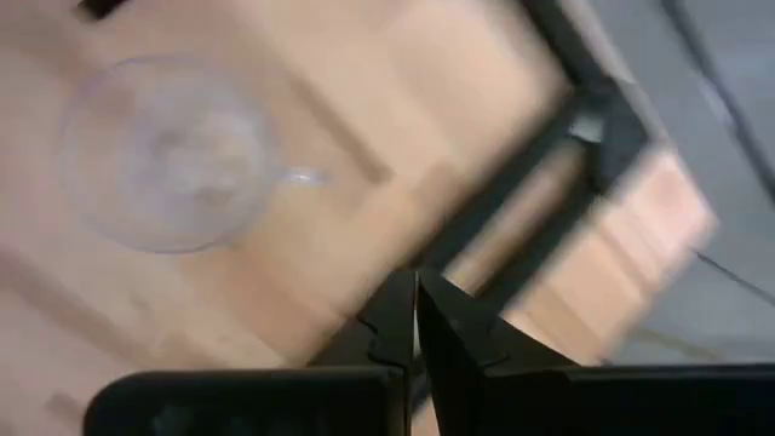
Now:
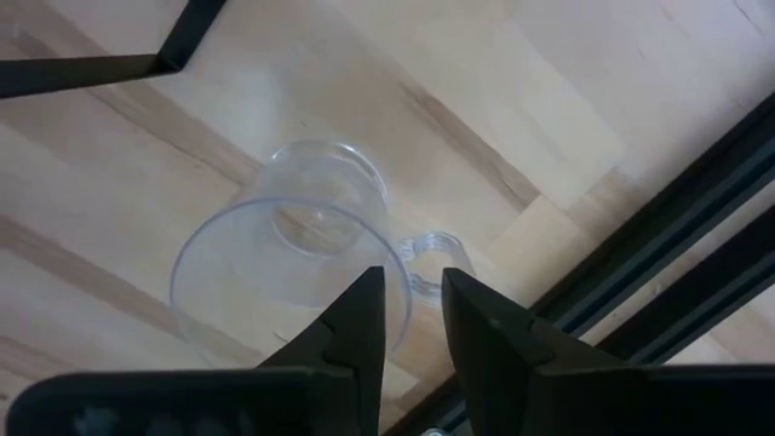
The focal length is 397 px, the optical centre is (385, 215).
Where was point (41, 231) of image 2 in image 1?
out of view
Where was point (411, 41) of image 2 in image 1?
[296, 37]
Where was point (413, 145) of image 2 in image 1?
[292, 116]
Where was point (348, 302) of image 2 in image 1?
on the gripper
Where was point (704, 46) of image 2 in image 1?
[492, 81]
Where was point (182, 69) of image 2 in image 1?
[103, 18]
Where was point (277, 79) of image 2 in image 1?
[185, 43]
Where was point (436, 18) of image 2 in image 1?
[316, 25]
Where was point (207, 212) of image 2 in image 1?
[91, 149]
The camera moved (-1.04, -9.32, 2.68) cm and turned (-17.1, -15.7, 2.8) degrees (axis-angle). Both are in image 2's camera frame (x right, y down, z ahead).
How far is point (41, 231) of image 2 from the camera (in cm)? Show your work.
Match in image 1: out of view, so can't triangulate
Estimated depth ≈ 19.8 cm
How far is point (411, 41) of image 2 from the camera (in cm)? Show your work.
Match in image 1: (296, 37)
Lens distortion: small
Without the rotation = (296, 37) rotated by (17.1, 15.7, -2.8) degrees = (387, -122)
Parallax in y = -122 - 41 = -163 px
Pixels from centre = -122 - 215 = -337 px
Depth = (focal length × move down - pixels from centre × move ahead) / parallax = (397 × (-9.32) - (-337) × 2.68) / (-163) = (-3700.04 - (-903.16)) / (-163) = -2796.88 / (-163) = 17.2 cm
